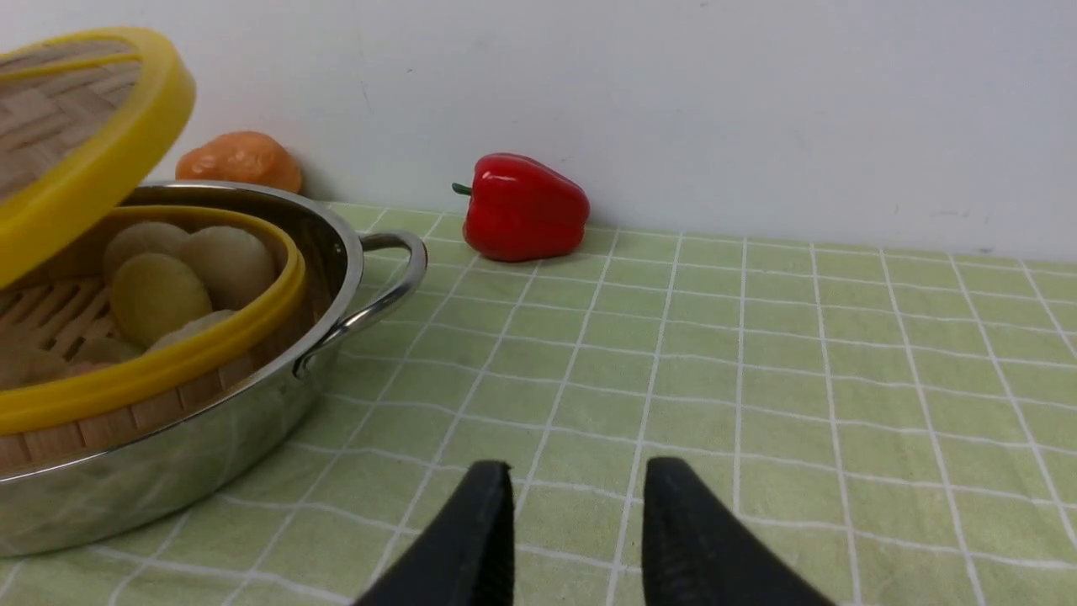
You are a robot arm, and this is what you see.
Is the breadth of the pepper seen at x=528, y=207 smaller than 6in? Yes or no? Yes.
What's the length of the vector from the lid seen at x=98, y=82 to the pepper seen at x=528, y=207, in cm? 27.2cm.
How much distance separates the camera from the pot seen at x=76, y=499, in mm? 299mm.
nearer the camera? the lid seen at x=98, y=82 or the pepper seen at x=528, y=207 The lid.
